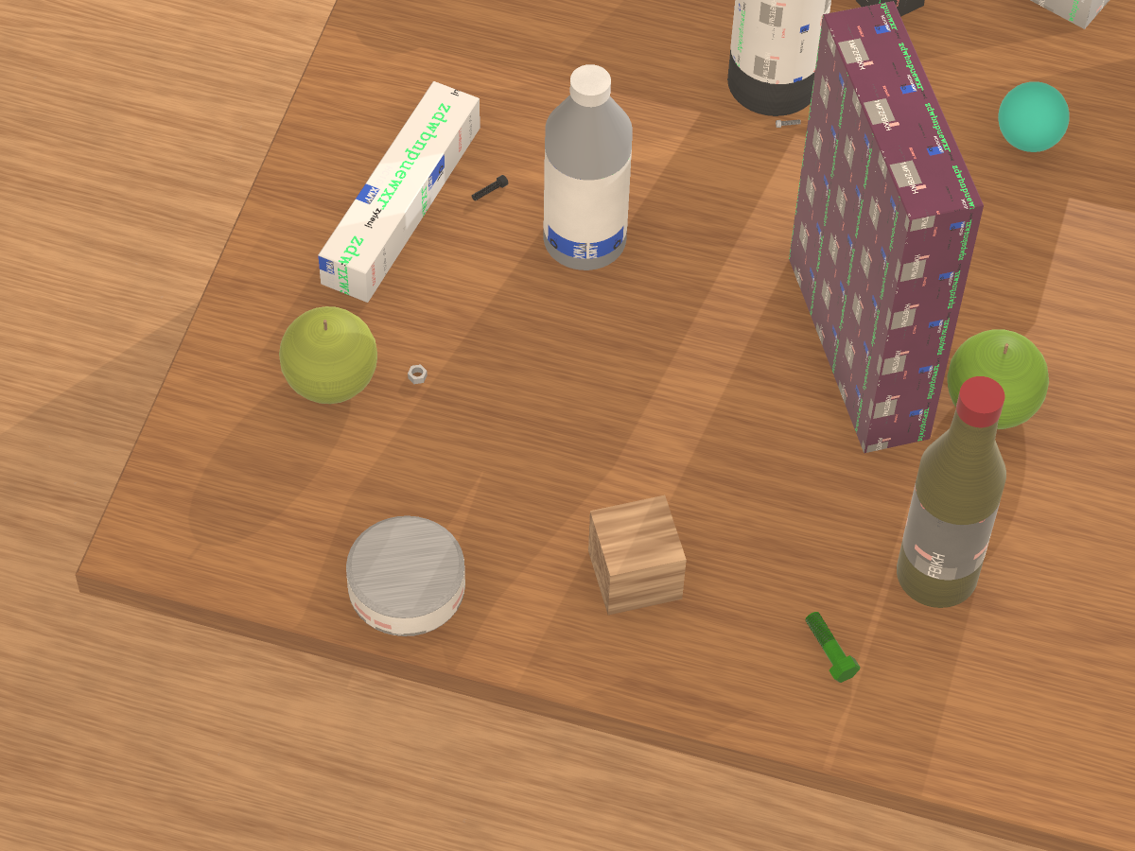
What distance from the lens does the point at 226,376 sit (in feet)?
6.87

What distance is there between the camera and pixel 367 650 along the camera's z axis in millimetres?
1965

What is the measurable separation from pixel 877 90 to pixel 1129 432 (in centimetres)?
37.1

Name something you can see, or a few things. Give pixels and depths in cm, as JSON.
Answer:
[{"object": "box", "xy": [881, 225], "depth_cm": 189.2}]

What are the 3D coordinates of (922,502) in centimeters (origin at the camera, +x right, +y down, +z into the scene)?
(24.7, 5.4, 190.1)

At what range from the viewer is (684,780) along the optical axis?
275.5cm

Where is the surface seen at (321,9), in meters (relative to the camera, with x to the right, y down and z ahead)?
(-0.299, -0.504, 3.321)

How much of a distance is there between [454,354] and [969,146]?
0.47m

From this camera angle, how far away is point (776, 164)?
2.22 metres

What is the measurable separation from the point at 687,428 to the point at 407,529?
0.782 feet

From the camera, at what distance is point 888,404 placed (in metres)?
2.01

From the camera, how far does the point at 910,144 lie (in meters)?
1.86

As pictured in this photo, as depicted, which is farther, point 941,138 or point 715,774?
point 715,774

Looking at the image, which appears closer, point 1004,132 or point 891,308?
point 891,308

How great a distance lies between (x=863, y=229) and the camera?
1.94 meters

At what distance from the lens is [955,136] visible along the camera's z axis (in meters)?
2.24

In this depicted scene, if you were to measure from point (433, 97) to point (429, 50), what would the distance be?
9.3cm

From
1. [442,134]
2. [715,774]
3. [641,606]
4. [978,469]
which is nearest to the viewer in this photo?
[978,469]
